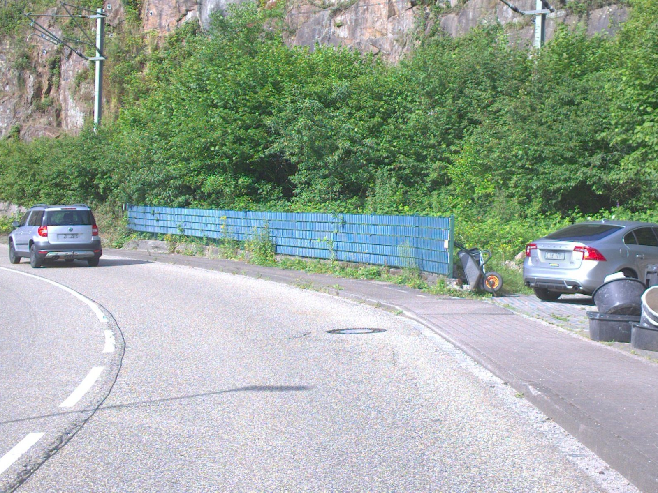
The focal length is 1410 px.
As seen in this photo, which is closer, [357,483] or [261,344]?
[357,483]

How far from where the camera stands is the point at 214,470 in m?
8.65

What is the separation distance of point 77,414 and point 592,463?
4.24 metres

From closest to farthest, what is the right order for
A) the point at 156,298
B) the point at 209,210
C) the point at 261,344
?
1. the point at 261,344
2. the point at 156,298
3. the point at 209,210

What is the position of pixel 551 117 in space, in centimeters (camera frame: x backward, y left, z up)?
(-3479, -550, 317)

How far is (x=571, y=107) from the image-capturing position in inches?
1326

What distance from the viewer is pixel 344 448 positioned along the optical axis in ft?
30.9

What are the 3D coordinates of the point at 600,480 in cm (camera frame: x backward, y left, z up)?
(-839, -161, -138)

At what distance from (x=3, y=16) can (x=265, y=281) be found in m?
44.4

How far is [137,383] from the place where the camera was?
13.1 m

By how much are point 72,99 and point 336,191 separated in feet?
111

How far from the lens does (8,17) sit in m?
69.6

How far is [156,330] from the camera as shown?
18.9m

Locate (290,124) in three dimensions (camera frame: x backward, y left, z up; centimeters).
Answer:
(-4050, 110, 348)

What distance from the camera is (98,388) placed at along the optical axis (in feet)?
42.0

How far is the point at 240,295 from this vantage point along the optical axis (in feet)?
83.6

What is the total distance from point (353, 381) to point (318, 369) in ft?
3.30

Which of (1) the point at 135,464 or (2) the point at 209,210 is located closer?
(1) the point at 135,464

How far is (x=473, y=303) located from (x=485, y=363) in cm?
738

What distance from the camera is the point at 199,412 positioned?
1108 cm

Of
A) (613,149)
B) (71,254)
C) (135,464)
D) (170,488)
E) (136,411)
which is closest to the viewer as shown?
(170,488)

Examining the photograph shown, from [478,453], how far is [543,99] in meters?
27.4
